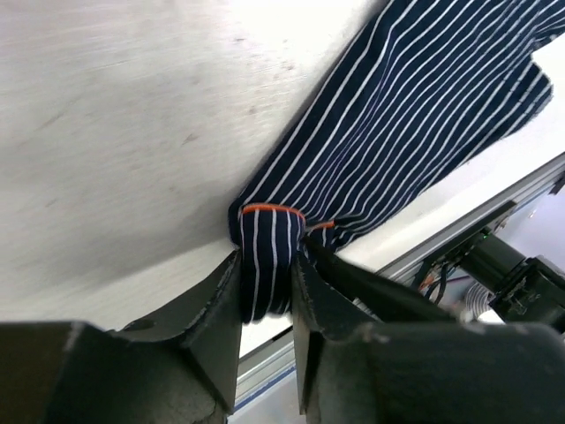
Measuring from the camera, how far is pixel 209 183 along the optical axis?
134 mm

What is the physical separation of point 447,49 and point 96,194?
158 mm

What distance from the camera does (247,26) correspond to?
104 mm

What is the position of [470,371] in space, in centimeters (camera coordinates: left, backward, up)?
(-1.7, -3.0, -1.4)

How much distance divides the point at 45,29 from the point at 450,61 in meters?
0.16

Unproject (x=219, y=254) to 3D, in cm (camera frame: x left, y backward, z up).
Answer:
(2.9, -16.5, -1.8)

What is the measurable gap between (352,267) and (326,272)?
13 millimetres

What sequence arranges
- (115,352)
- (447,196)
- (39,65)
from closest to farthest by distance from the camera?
(115,352), (39,65), (447,196)

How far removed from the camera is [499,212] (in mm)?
462

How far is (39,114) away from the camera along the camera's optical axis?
0.09 meters

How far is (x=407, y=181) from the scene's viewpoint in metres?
0.19

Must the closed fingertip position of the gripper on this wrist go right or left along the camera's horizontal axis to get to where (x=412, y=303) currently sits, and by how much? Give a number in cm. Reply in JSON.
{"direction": "right", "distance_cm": 5.7}

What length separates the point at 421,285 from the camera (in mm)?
430

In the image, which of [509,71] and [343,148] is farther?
[509,71]

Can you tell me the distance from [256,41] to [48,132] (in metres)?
0.07

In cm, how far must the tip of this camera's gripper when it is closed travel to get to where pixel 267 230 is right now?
1.2

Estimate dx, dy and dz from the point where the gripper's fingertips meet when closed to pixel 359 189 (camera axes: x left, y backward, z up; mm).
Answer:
(-46, -29, 31)

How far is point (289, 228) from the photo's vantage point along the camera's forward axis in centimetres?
14.8

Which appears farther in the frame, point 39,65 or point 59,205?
point 59,205

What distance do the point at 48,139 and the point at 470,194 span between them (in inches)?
14.15

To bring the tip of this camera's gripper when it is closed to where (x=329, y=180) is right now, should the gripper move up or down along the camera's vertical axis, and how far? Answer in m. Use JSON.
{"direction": "up", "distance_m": 0.034}

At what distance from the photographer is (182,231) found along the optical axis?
0.465ft

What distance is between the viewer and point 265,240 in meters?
0.14

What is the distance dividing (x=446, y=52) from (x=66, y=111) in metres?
0.16

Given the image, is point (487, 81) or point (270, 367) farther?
point (270, 367)

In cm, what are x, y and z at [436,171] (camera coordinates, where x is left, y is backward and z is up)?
(-9.0, -19.9, 2.5)

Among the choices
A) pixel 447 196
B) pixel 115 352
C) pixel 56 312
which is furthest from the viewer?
pixel 447 196
